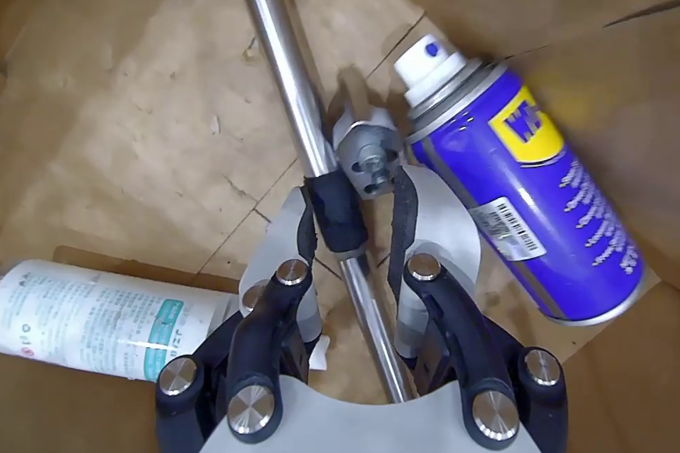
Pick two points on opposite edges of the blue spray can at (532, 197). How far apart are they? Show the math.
Physical size ≈ 12.0 cm
Opposite edges: (409, 48), (626, 309)
Size in the image = √((626 - 409)² + (309 - 48)²) = 339 px
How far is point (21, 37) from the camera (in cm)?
13.0
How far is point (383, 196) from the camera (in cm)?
15.5
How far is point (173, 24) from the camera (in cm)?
13.2
